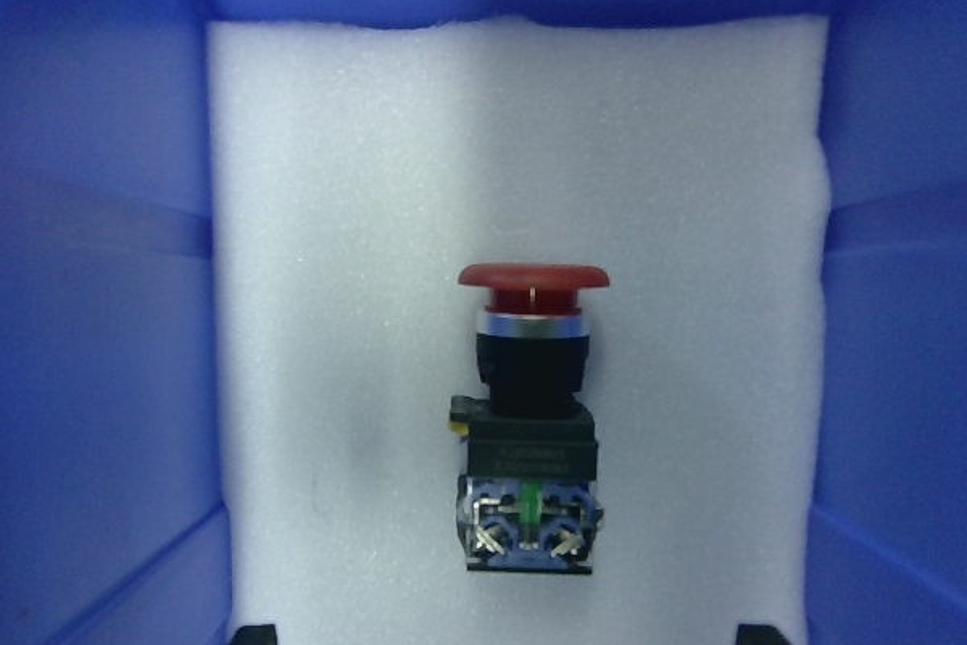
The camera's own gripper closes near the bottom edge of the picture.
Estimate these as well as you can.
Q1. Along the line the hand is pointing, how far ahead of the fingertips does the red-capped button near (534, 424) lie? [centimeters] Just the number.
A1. 3.0

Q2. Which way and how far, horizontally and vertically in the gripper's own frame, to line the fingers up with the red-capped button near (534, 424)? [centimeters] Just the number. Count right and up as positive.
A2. [0.7, 4.1]

